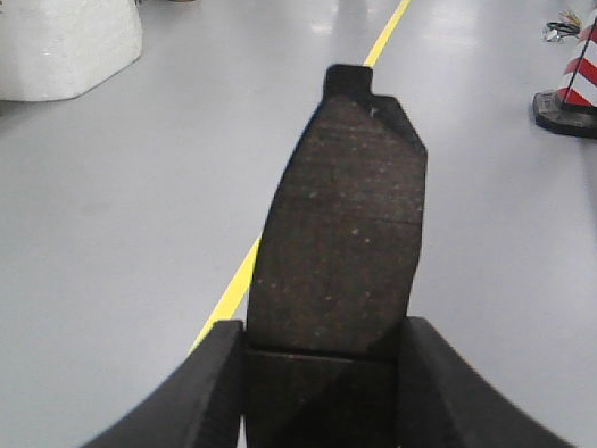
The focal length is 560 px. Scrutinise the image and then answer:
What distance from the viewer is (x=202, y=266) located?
167.0 cm

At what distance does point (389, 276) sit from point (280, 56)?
10.241ft

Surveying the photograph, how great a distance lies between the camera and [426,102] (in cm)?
261.9

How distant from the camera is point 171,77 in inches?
111.93

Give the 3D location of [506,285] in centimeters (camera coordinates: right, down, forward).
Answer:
(60.4, 18.0, 161.5)

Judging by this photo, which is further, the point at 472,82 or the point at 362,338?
the point at 472,82

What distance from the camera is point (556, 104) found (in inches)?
96.27

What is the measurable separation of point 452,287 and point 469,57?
1.928 metres

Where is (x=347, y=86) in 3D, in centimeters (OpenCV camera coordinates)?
(1.1, -3.2, 13.0)

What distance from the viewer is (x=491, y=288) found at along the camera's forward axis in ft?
5.271

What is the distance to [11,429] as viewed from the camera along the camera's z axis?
1244mm

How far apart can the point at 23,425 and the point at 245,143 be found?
4.401 feet

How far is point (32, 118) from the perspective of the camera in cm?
246.4

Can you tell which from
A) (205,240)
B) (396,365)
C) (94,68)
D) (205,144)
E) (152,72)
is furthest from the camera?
(152,72)

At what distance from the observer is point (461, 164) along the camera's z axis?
7.129ft

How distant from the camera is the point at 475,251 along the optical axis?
5.699 ft

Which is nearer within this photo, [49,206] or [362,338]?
[362,338]

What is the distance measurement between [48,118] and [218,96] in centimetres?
74.2

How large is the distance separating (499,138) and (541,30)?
1586 millimetres

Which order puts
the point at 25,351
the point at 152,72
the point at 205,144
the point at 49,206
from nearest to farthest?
1. the point at 25,351
2. the point at 49,206
3. the point at 205,144
4. the point at 152,72

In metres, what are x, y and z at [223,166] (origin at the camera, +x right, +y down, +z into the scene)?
(-0.284, -0.218, 2.138)

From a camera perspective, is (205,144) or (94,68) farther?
(94,68)

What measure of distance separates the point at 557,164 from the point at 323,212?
2293 millimetres
